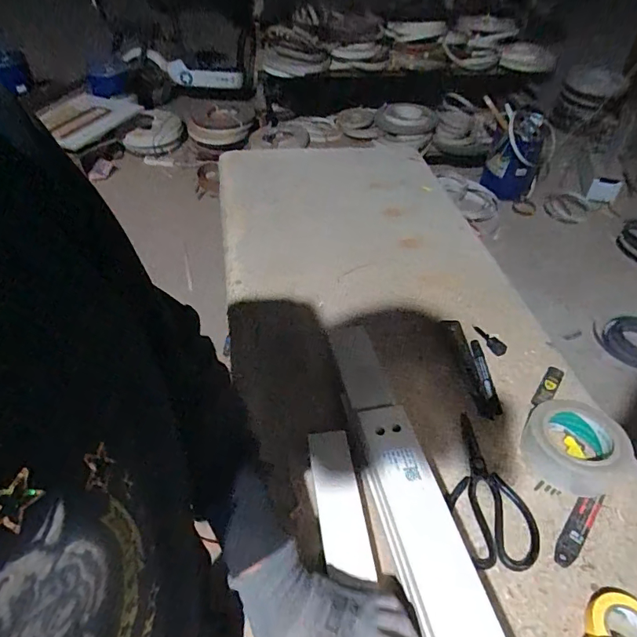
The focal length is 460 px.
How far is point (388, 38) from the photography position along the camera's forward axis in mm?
1963

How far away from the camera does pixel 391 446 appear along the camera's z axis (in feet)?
1.73

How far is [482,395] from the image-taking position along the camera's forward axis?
64.5 cm

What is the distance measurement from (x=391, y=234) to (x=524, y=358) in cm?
36.5

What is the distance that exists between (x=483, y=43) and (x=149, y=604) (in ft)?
7.41

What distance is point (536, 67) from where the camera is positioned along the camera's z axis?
210.4 cm

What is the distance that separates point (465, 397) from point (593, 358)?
4.981 feet

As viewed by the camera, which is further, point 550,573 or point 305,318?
point 305,318

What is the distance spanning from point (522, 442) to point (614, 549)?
14.5 centimetres

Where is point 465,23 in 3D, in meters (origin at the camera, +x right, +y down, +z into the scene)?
(0.622, -1.245, 1.931)

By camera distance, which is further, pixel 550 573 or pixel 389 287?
pixel 389 287

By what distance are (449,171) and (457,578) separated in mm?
2467

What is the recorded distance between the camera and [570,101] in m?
2.05

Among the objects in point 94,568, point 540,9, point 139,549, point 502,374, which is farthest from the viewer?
point 540,9

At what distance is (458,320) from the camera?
75.4cm

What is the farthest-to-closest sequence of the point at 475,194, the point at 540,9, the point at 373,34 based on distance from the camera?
1. the point at 475,194
2. the point at 373,34
3. the point at 540,9

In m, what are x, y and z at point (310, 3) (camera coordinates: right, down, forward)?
(-0.043, -1.636, 2.372)

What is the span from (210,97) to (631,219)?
219.4cm

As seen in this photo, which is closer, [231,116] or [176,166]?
[231,116]

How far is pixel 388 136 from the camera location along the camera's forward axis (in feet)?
8.52

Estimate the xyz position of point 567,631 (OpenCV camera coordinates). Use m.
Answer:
(0.248, 0.311, 0.454)

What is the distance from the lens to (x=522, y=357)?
702 mm

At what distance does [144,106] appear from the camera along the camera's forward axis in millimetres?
2518
